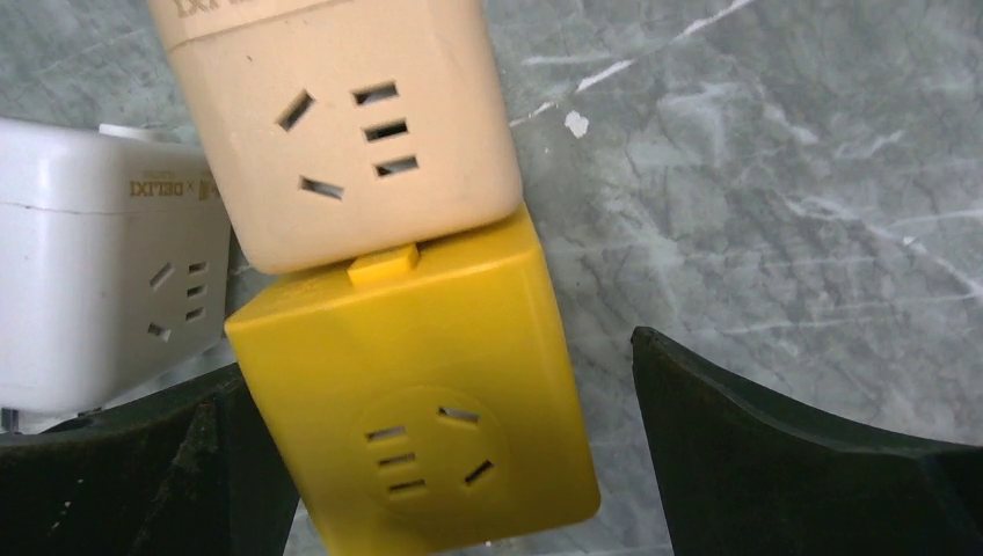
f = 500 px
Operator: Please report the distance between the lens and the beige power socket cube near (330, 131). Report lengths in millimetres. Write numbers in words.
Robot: eighty-eight millimetres
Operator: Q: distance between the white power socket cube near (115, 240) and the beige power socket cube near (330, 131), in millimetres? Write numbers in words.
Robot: fifty-three millimetres
